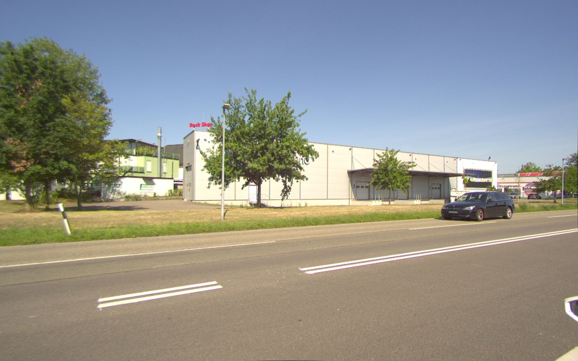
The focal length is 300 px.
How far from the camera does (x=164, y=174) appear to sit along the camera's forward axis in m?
55.6

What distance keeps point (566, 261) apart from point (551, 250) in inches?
40.7

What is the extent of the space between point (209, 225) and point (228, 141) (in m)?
8.70

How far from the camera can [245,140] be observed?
20.3 meters

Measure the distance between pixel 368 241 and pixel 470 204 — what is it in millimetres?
10609

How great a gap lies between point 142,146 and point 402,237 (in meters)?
53.8

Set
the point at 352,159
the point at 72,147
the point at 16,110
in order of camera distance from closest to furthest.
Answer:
the point at 16,110, the point at 72,147, the point at 352,159

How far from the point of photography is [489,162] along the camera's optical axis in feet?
231

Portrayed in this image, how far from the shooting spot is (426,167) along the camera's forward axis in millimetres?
58995

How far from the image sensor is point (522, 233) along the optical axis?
30.6ft

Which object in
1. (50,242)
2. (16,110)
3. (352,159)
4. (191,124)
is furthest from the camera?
(352,159)

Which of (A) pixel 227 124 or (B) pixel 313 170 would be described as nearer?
(A) pixel 227 124

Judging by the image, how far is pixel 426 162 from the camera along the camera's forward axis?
2323 inches

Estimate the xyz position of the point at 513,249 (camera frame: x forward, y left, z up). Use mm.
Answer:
(6951, -5206, -1500)

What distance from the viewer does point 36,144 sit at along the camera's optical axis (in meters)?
15.2

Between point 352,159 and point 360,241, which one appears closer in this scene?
point 360,241

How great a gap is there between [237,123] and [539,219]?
56.3ft

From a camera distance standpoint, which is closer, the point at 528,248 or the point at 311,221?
the point at 528,248

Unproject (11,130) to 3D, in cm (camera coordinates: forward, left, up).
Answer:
(1499, 1415, 252)

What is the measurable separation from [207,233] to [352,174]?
136 ft

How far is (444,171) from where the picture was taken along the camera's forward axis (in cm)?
5586

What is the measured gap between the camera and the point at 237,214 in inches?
623

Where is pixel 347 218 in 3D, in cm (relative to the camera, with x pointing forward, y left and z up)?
(1411, -269, -164)
